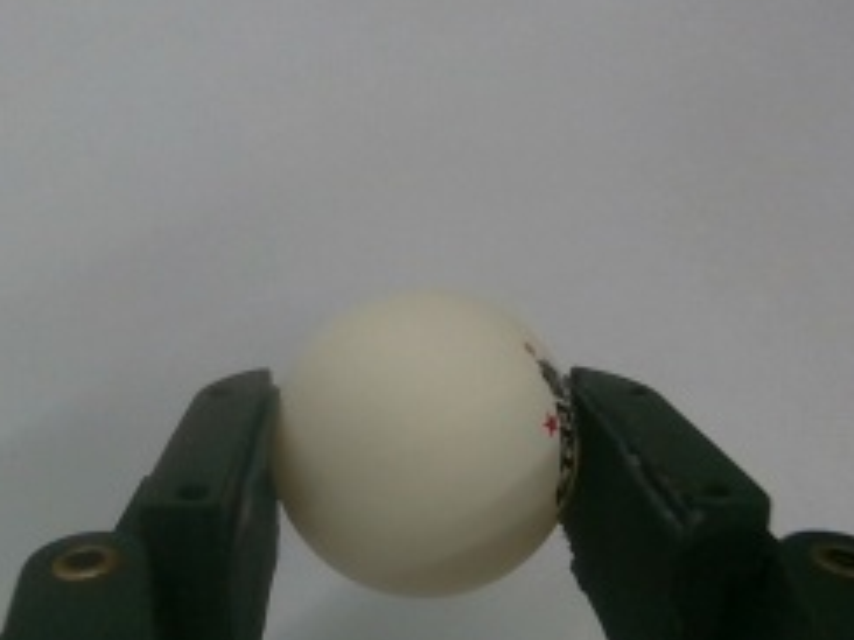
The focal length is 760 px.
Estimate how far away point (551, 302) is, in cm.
22.3
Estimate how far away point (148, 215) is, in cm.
21.5
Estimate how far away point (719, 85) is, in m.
0.303
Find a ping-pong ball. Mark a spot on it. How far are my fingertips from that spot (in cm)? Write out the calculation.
Where the fingertips would meet: pixel (411, 435), depth ~ 11.4 cm
Ping-pong ball: pixel (425, 442), depth ~ 7.2 cm
Forward = object depth - fingertip depth = 7.2 - 11.4 = -4.2 cm
Right of the fingertips ~ -0.2 cm
Down from the fingertips ~ -0.2 cm
Distance = sqrt(forward**2 + right**2 + down**2) = sqrt((-4.2)**2 + (-0.2)**2 + (-0.2)**2) = 4.2 cm
